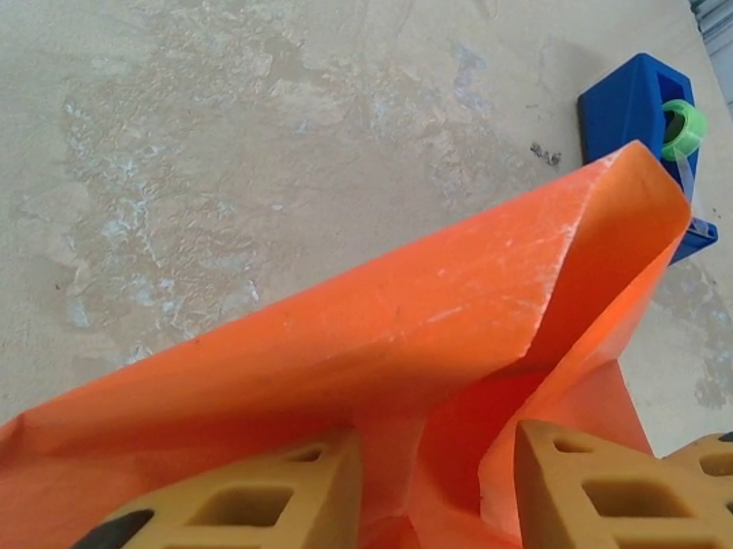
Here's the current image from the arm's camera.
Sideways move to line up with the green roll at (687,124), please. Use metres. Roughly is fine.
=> right by 0.18 m
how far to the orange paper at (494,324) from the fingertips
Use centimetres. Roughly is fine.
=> 4 cm
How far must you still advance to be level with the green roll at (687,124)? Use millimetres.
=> 306 mm
